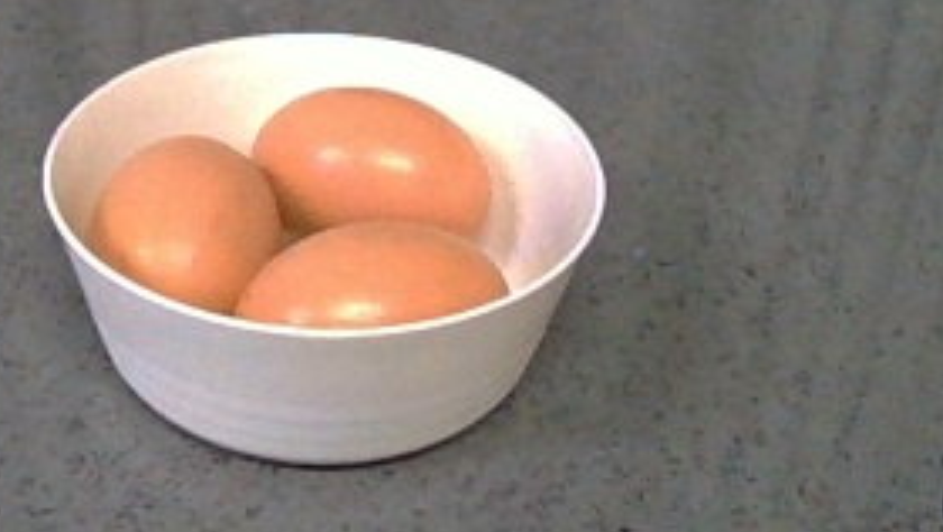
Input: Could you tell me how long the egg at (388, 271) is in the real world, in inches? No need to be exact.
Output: 2 inches
